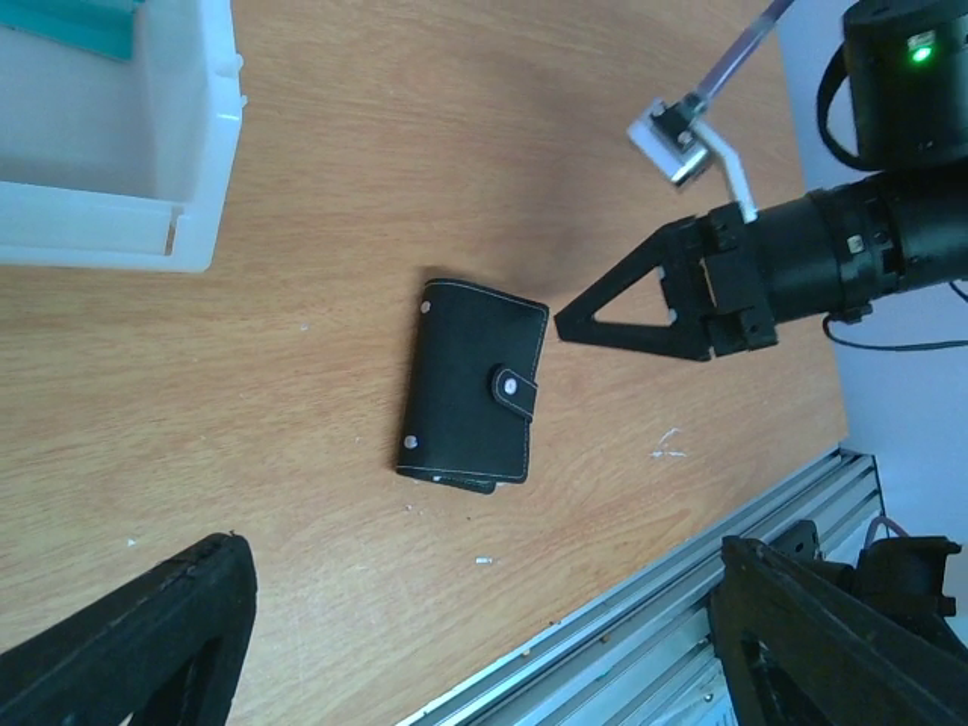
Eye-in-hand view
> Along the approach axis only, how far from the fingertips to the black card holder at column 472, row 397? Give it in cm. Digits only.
20.6
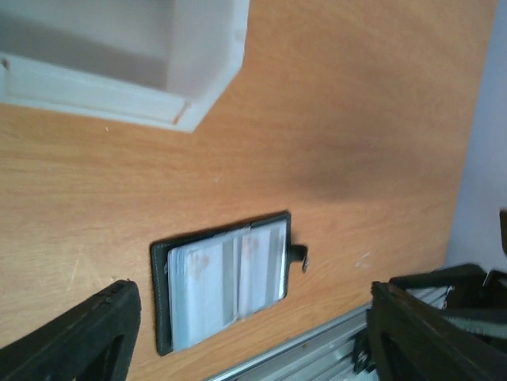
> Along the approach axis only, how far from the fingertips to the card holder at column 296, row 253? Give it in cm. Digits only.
20.8
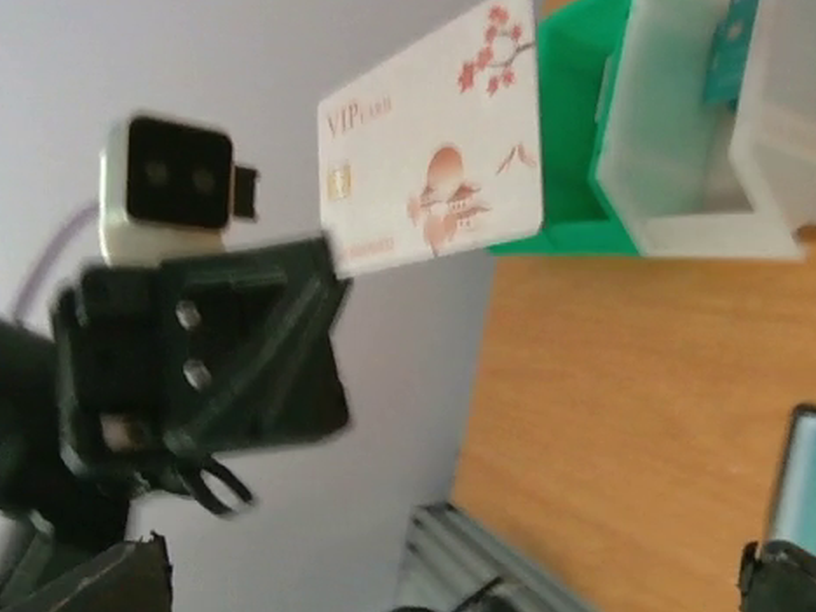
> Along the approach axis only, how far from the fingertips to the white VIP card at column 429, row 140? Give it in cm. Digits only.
9.6
